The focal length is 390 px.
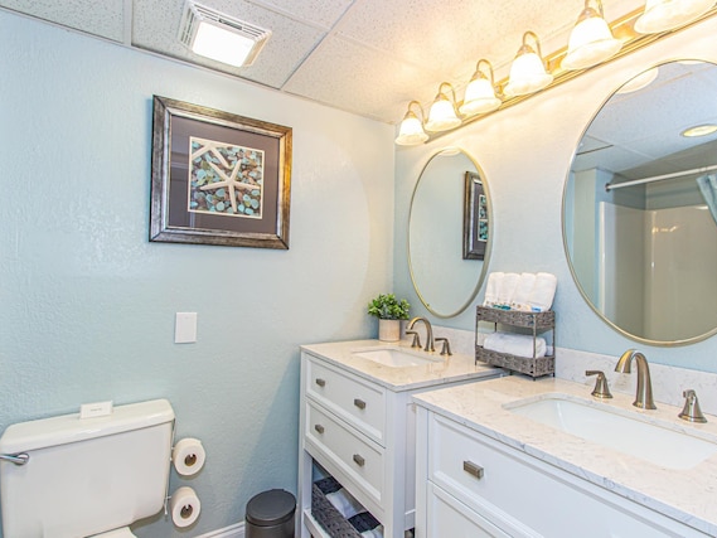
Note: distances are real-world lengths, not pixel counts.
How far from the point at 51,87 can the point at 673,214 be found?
2160mm

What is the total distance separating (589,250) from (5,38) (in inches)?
85.4

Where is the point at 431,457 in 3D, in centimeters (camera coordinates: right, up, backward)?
(21, -53, -108)

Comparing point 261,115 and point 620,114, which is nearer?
point 620,114

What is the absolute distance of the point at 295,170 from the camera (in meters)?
1.98

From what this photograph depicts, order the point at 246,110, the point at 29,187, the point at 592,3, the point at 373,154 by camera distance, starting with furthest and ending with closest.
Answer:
the point at 373,154 > the point at 246,110 > the point at 29,187 > the point at 592,3

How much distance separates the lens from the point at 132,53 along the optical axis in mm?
1625

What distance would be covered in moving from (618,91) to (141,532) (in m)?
2.40

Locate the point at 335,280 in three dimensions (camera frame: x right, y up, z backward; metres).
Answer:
(-0.12, -0.06, -2.09)

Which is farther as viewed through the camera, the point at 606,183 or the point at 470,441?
the point at 606,183

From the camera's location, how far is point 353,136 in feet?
7.07

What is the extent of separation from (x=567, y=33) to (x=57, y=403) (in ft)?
7.56

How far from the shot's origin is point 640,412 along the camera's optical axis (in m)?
1.01

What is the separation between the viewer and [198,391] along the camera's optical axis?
174 cm

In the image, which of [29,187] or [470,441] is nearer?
[470,441]

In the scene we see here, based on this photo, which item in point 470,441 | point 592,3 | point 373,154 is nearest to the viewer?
point 470,441

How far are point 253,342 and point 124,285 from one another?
23.2 inches

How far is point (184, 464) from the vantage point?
159 centimetres

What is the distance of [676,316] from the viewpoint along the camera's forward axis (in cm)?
107

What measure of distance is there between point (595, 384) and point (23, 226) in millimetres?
2046

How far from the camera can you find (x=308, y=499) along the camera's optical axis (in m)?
1.85

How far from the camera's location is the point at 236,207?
5.93 ft

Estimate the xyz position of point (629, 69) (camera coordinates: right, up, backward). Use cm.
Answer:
(86, 63, -121)
